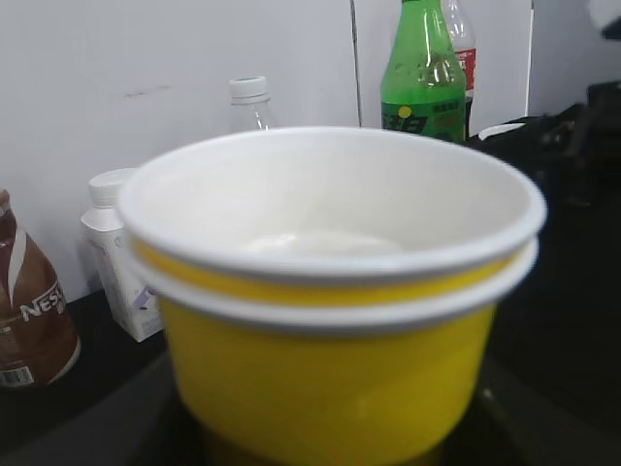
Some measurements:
### What distance separates pixel (96, 67) from the camera?
39.2 centimeters.

### What distance separates pixel (583, 53) from the camera?
75.6 centimeters.

### What distance separates pixel (212, 20) from the camera?
44.4 centimeters.

